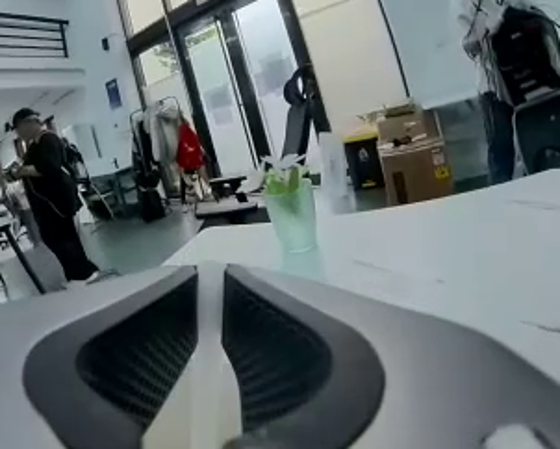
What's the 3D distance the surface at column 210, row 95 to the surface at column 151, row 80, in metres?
My estimate is 1.03 metres.
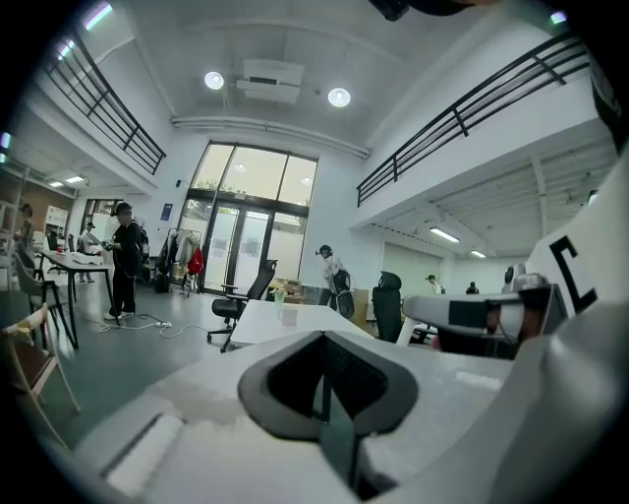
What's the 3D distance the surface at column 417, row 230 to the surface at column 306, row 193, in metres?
My estimate is 3.23 metres.
